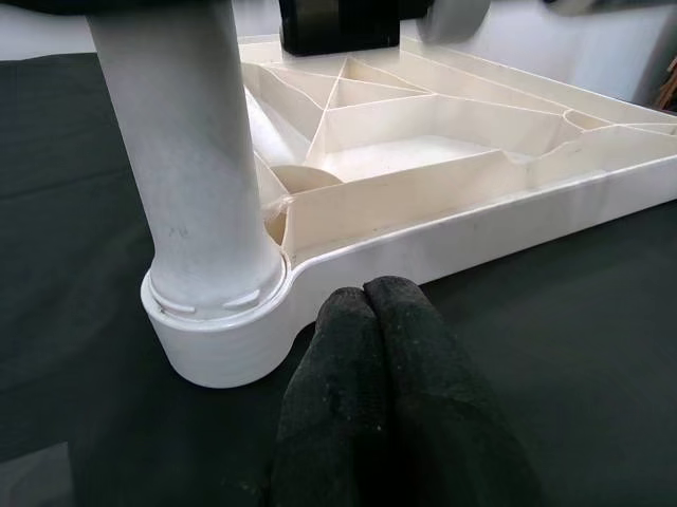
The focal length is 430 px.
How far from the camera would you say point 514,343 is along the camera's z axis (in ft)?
0.588

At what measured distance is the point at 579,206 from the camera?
0.741 feet

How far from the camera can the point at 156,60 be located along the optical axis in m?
0.103

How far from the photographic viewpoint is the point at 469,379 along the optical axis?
6.2 centimetres

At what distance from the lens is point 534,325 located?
0.188 metres

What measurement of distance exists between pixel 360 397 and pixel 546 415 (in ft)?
0.398

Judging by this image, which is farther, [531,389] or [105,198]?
[105,198]

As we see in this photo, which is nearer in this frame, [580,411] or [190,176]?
[190,176]

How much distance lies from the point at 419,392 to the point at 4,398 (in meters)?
0.162

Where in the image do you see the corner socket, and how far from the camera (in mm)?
(217,329), 141 mm

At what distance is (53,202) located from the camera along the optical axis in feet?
0.870

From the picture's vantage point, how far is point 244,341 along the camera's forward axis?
148 millimetres

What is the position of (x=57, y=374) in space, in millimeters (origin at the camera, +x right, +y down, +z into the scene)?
(-107, 46, 161)

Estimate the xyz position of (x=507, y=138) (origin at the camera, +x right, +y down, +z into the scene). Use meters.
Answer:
(0.118, -0.081, 0.306)

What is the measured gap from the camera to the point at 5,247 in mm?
224

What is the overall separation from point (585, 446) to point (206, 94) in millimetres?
161

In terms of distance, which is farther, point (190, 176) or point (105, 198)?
point (105, 198)

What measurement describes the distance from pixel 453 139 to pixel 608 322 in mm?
182
